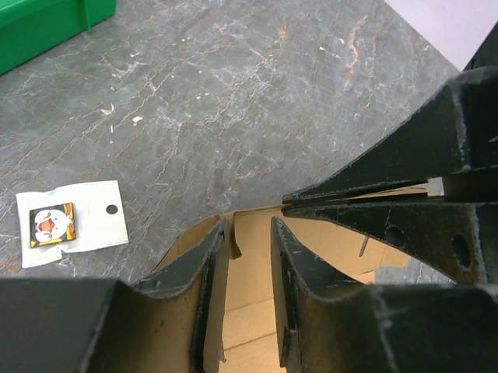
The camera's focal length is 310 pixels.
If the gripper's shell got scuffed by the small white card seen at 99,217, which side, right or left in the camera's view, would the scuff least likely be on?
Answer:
Right.
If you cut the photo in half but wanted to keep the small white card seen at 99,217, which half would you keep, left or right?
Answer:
Left.
